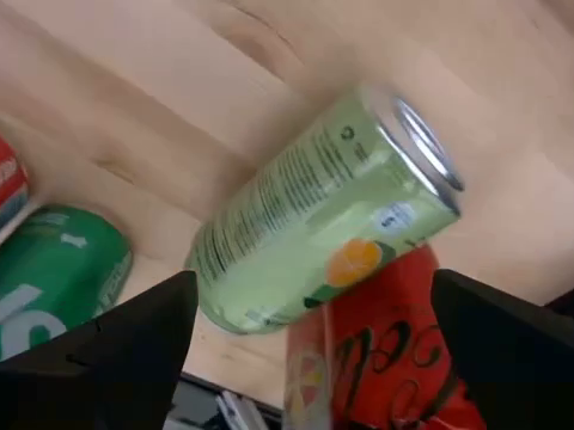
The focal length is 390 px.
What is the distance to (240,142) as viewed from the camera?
0.604 ft

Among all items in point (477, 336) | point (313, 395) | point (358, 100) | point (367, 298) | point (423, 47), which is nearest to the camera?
point (477, 336)

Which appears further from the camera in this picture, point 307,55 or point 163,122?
point 163,122

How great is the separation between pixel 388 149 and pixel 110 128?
5.23 inches

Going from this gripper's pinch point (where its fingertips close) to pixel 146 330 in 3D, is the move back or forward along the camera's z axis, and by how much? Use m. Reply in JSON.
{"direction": "back", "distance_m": 0.034}

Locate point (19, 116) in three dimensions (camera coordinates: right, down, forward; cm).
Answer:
(-12.7, -4.7, 18.2)

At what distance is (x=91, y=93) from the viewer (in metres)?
0.173

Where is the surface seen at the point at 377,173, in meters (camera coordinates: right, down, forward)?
(0.029, -0.013, 0.124)

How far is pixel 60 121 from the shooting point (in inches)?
7.18

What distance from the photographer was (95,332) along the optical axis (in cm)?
6.8

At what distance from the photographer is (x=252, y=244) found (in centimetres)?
15.1

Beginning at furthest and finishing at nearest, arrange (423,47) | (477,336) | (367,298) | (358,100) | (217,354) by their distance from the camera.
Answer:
1. (217,354)
2. (367,298)
3. (423,47)
4. (358,100)
5. (477,336)

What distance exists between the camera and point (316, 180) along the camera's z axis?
0.134 m

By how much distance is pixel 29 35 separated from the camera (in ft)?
0.522

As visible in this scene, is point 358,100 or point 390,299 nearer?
point 358,100

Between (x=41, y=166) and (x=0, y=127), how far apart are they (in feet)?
0.081

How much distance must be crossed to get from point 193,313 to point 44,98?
0.454 feet

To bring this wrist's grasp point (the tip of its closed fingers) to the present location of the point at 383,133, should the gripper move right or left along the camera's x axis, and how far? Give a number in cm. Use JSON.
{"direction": "right", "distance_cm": 2.0}

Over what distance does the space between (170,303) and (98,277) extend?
0.421 ft

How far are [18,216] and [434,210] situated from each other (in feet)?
0.731

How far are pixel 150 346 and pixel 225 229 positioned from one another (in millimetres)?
86

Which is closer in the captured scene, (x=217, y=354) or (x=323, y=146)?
(x=323, y=146)

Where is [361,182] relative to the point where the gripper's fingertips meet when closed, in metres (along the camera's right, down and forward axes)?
(0.015, -0.030, 0.017)

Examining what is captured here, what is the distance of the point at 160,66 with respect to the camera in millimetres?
164

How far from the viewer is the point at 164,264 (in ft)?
0.775

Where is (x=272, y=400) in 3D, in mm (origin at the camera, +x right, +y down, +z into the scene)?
(-13, 160, 331)

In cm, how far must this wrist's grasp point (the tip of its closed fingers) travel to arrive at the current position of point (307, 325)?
13.7
